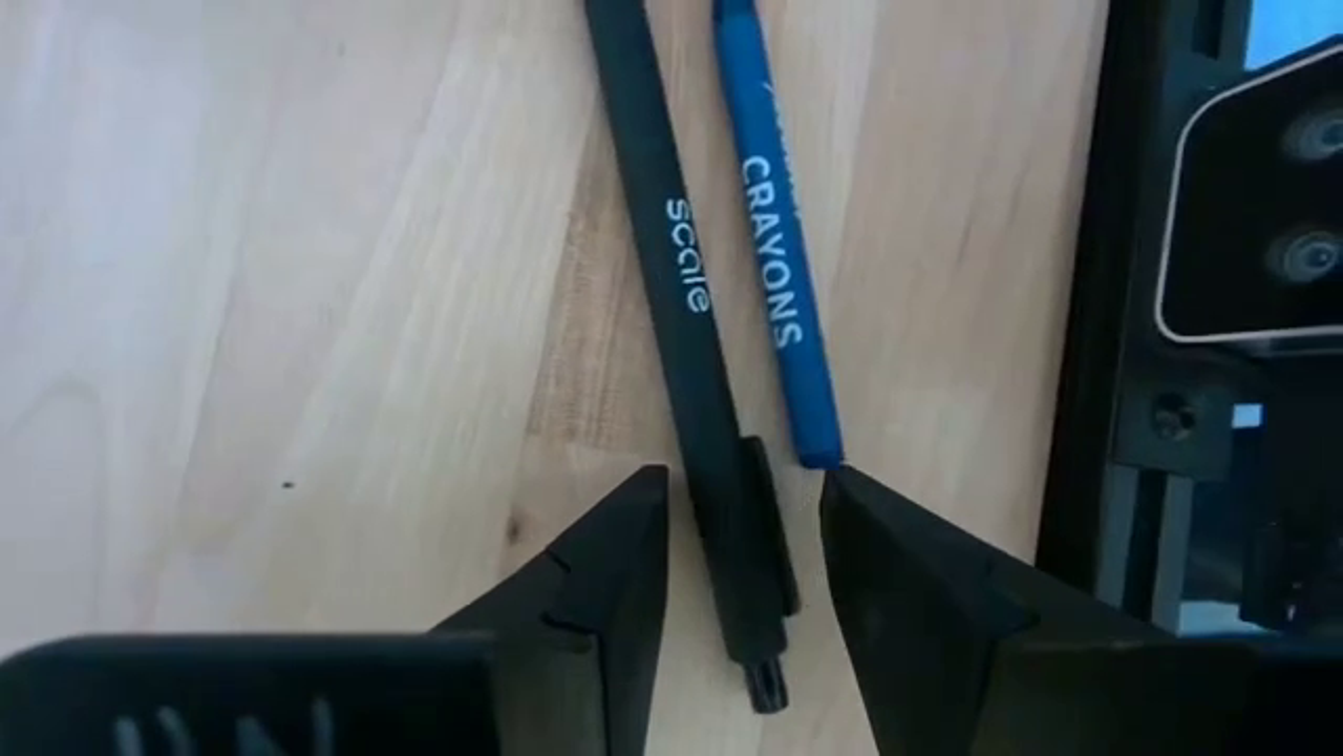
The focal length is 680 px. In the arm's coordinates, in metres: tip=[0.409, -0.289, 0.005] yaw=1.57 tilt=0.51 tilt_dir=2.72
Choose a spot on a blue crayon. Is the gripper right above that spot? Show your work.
Blue crayon: at (775, 250)
Going straight down, the gripper lands at: (740, 502)
Offset right in the image ≈ 0.005 m
Offset up in the image ≈ 0.040 m
Image right, in the arm's axes = (cos(yaw), sin(yaw)) = (cos(1.57), sin(1.57)) = (0.001, 1.000)
Image up, in the arm's axes = (-sin(yaw), cos(yaw)) = (-1.000, 0.001)
Move = offset right · image right + offset up · image up = 0.005 · (0.001, 1.000) + 0.040 · (-1.000, 0.001) = (-0.040, 0.005) m
Target = tip + move = (0.409, -0.289) + (-0.040, 0.005) = (0.369, -0.284) m
Distance to move = √((-0.040)² + 0.005²) = 0.040 m
Lined up (within 0.02 m)? 0.040 ≥ 0.02, so no
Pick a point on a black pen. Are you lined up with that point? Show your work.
Black pen: at (693, 334)
Going straight down, the gripper lands at: (740, 502)
Offset right in the image ≈ -0.009 m
Offset up in the image ≈ 0.026 m
Image right, in the arm's axes = (cos(yaw), sin(yaw)) = (cos(1.57), sin(1.57)) = (0.001, 1.000)
Image up, in the arm's axes = (-sin(yaw), cos(yaw)) = (-1.000, 0.001)
Move = offset right · image right + offset up · image up = -0.009 · (0.001, 1.000) + 0.026 · (-1.000, 0.001) = (-0.026, -0.009) m
Target = tip + move = (0.409, -0.289) + (-0.026, -0.009) = (0.383, -0.298) m
Distance to move = √((-0.026)² + (-0.009)²) = 0.028 m
Lined up (within 0.02 m)? 0.028 ≥ 0.02, so no
